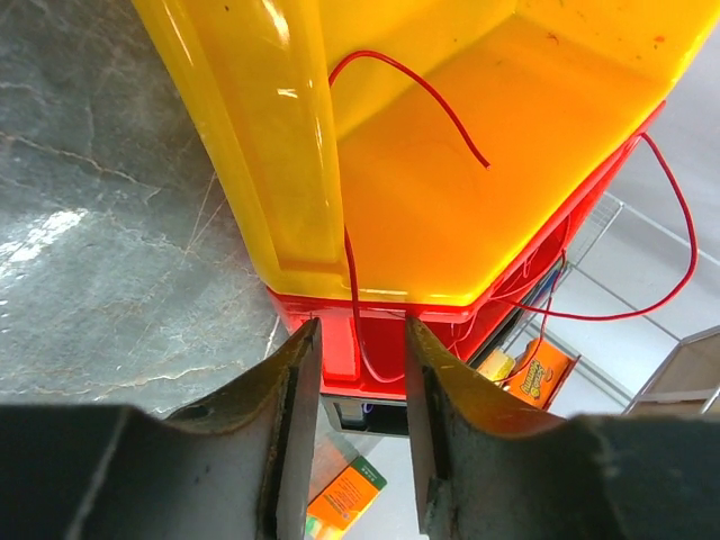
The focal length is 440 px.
Compare the spot at (596, 514) with the spot at (604, 16): which one is closer to the camera? -> The spot at (596, 514).
Work out which of the spot at (143, 334) and the spot at (430, 480) is closer to the camera. -> The spot at (430, 480).
Estimate the distance between the camera and the spot at (368, 275). (Unit: inches) -> Approx. 5.3 in.
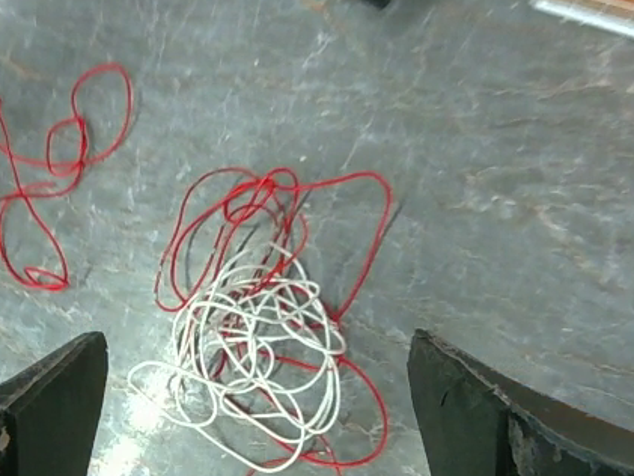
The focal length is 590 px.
Compare the spot at (57, 61) with the spot at (627, 448): which one is closer to the camera? -> The spot at (627, 448).
Estimate the distance between the camera and the spot at (176, 145). (Unit: inches) -> Approx. 13.0 in.
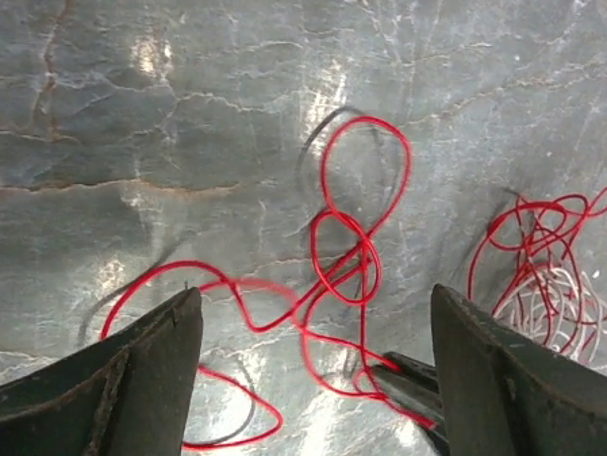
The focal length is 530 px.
Compare the spot at (64, 87) with the spot at (302, 126): which one is closer to the camera? -> The spot at (64, 87).
Estimate the distance between the camera and the spot at (296, 305). (Unit: inches) -> Approx. 8.1 in.
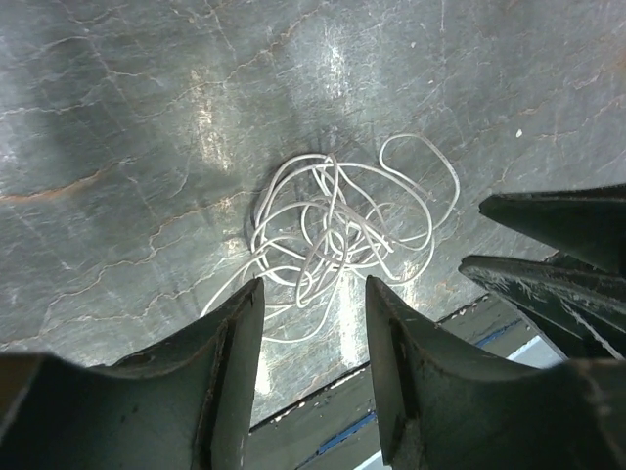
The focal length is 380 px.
Compare the spot at (397, 362) with the spot at (372, 335): which one is closer to the camera? -> The spot at (397, 362).
Estimate the distance between the camera and the spot at (195, 357). (Unit: inches) -> Approx. 2.9 in.
